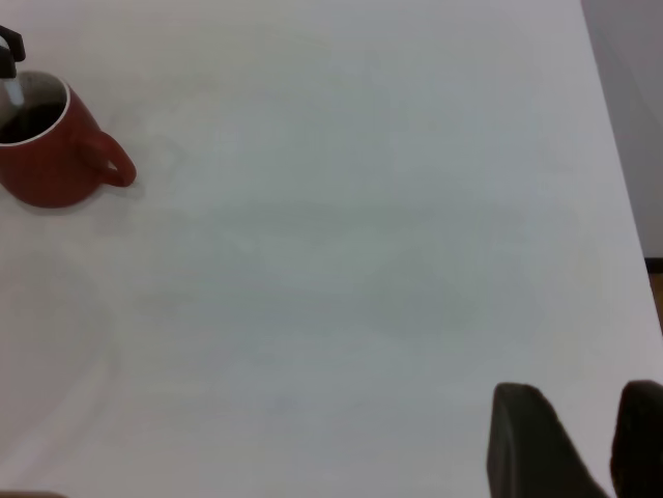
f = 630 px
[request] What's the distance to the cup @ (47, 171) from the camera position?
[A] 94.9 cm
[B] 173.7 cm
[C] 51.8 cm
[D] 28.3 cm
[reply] C
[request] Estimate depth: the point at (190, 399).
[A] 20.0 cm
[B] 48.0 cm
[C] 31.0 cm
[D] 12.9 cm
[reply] B
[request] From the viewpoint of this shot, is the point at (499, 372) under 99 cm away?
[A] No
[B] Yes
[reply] B
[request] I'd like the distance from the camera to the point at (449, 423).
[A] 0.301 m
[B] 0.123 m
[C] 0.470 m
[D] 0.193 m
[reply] C
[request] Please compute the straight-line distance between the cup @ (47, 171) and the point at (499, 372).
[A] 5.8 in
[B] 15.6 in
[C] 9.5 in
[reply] B
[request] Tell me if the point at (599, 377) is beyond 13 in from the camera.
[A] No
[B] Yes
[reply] B
